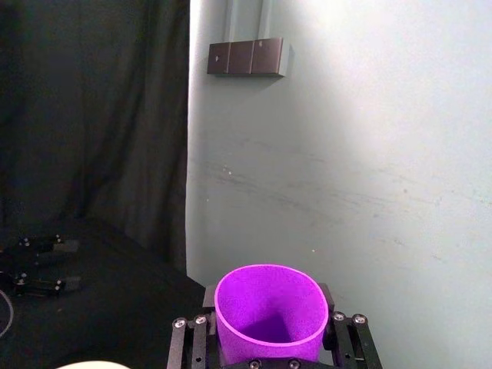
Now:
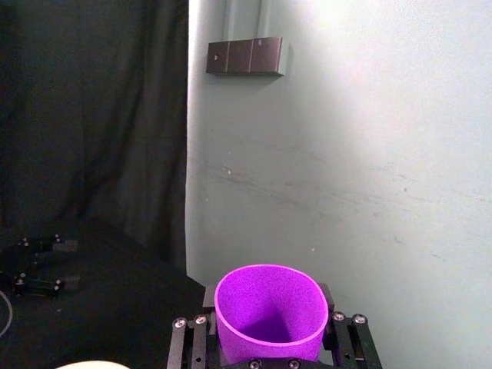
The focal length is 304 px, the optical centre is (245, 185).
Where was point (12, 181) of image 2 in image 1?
[13, 181]
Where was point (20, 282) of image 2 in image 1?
[21, 282]
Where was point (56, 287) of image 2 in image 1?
[57, 288]
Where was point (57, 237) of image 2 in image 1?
[57, 237]
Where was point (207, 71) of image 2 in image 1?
[208, 72]
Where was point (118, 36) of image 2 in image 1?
[120, 37]
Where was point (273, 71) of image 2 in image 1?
[274, 72]
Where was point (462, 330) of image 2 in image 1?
[462, 331]
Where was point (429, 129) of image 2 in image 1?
[429, 131]
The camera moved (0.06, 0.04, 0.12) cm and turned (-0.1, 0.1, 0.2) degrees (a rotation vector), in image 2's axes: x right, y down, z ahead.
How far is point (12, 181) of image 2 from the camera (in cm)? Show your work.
Match in image 1: (13, 181)
Lens distortion: small
Without the rotation = (13, 181) rotated by (0.1, -0.1, -0.2) degrees = (12, 181)
Disparity in x = 12 - 12 = 0 px, too small to triangulate
Estimated depth ≈ 77.4 cm
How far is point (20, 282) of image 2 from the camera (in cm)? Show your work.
Match in image 1: (21, 282)
Lens distortion: small
Without the rotation = (21, 282) rotated by (0.1, -0.1, -0.2) degrees = (21, 282)
Disparity in x = 21 - 20 = 1 px, too small to triangulate
Estimated depth ≈ 39.0 cm
